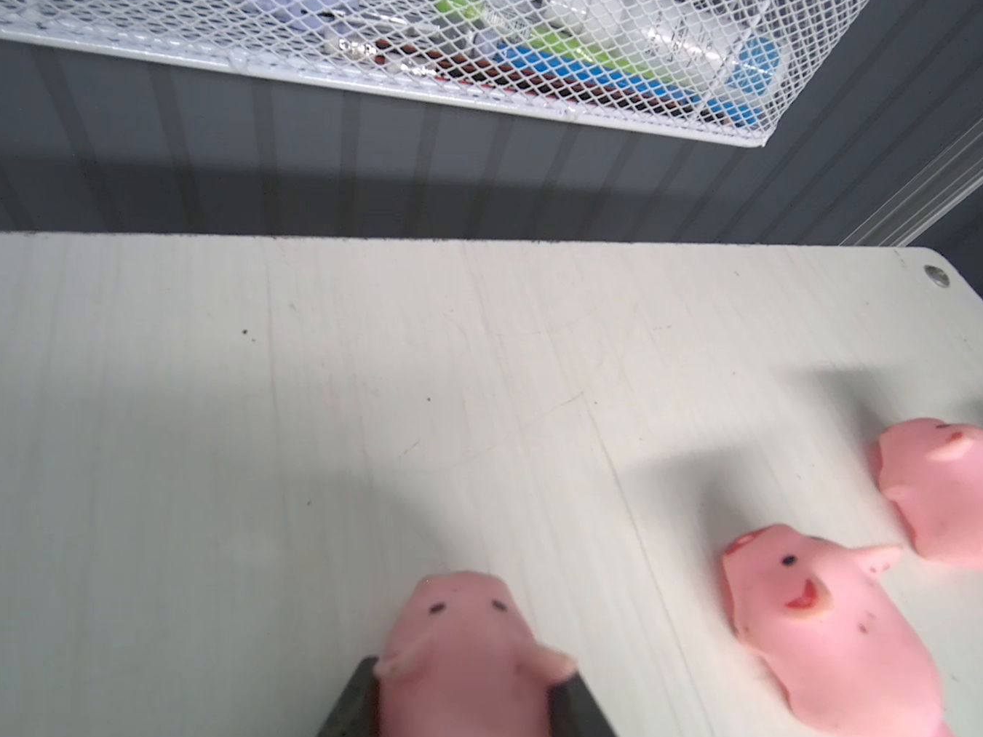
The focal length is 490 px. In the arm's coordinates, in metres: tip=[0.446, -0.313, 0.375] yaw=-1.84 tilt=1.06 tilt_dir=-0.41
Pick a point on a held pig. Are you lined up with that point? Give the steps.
Held pig: at (459, 730)
Spot straight below the gripper: (458, 688)
Offset right in the image ≈ -0.004 m
Offset up in the image ≈ -0.007 m
Image right, in the arm's axes = (cos(yaw), sin(yaw)) = (cos(-1.84), sin(-1.84)) = (-0.266, -0.964)
Image up, in the arm's axes = (-sin(yaw), cos(yaw)) = (0.964, -0.266)
Move = offset right * image right + offset up * image up = -0.004 * (-0.266, -0.964) + (-0.007) * (0.964, -0.266) = (-0.006, 0.006) m
Goal = tip + move = (0.446, -0.313) + (-0.006, 0.006) = (0.440, -0.307) m
Distance to move = sqrt((-0.006)^2 + 0.006^2) = 0.008 m
Lined up (within 0.02 m)? 0.008 < 0.02, so yes
